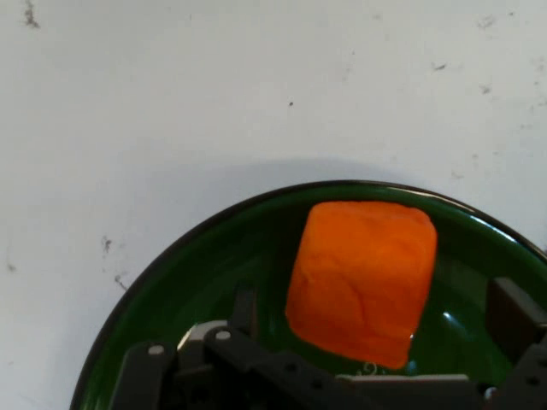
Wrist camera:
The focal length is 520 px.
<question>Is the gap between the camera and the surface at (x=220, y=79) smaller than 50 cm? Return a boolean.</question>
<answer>True</answer>
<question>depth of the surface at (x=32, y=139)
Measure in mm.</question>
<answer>The depth is 260 mm.</answer>
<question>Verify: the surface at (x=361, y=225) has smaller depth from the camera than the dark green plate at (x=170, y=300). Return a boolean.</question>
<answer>True</answer>
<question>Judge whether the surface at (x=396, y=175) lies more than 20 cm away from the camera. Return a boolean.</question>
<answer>True</answer>
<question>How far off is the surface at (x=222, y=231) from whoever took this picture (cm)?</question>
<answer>It's about 21.5 cm away.</answer>
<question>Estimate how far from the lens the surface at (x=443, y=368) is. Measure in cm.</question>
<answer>22.5 cm, roughly.</answer>
